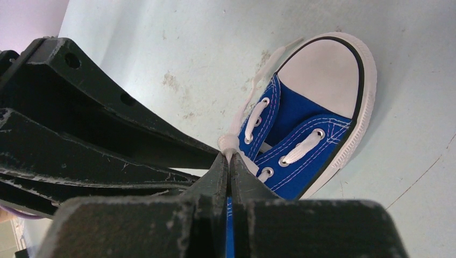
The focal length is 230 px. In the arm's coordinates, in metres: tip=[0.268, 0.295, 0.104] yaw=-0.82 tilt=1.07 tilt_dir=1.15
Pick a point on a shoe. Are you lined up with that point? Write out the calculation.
Shoe: pixel (301, 131)
Spot straight below the gripper: (260, 154)
Gap right in the image ~ 0.030 m
Gap up in the image ~ 0.017 m
Image right, in the arm's axes = (cos(yaw), sin(yaw)) = (cos(-0.82), sin(-0.82)) = (0.682, -0.731)
Image up, in the arm's axes = (-sin(yaw), cos(yaw)) = (0.731, 0.682)
Move = gap right * image right + gap up * image up = 0.030 * (0.682, -0.731) + 0.017 * (0.731, 0.682) = (0.033, -0.010) m
Target = tip + move = (0.268, 0.295) + (0.033, -0.010) = (0.301, 0.285) m
Distance to move = sqrt(0.033**2 + (-0.010)**2) = 0.034 m
Lined up (within 0.02 m)? 0.034 >= 0.02, so no
